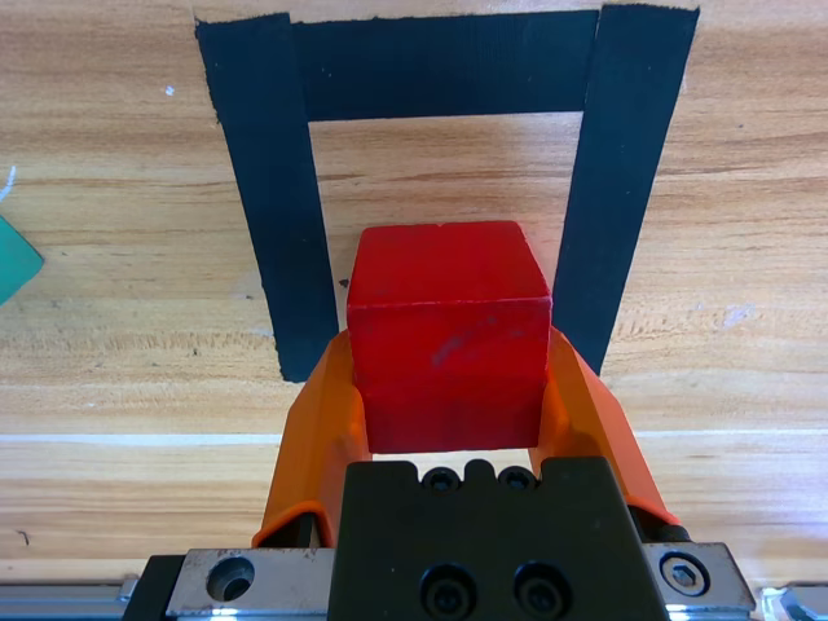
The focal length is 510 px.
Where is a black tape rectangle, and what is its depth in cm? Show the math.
Location: (278, 194)
Endpoints: (242, 204), (317, 186)
Size in the image = √((317 − 242)² + (204 − 186)²) = 77 px
Actual size ≈ 2.0 cm
Depth = focal length × actual size / size in the image = 510 × 2.0 / 77 = 13.2 cm
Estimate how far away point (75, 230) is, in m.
0.134
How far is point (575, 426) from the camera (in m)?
0.098
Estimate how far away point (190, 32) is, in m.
0.105
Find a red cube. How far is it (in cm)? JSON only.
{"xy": [449, 337], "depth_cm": 10.2}
